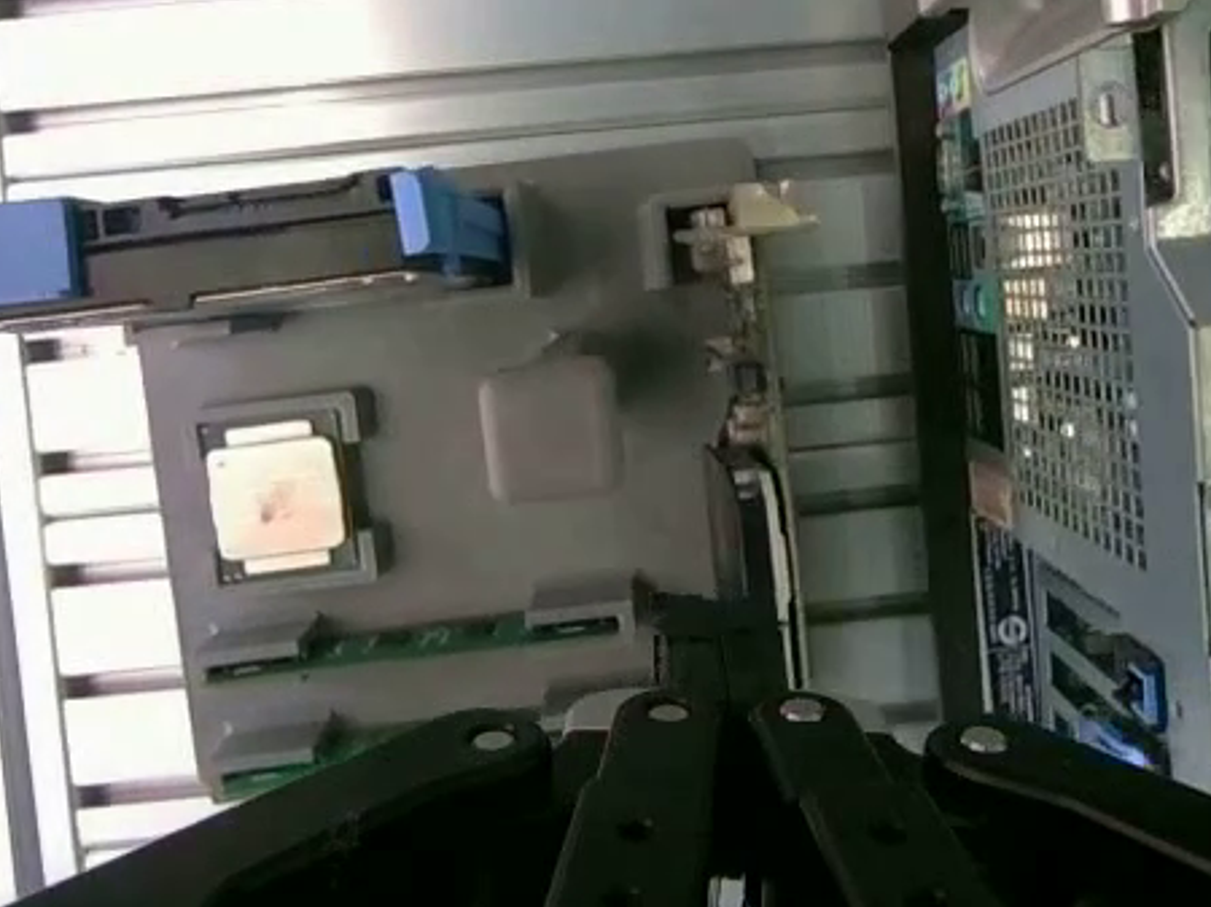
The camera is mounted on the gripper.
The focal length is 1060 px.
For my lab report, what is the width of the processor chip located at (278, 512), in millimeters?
approximately 42 mm

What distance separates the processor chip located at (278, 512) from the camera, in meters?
approximately 0.350 m

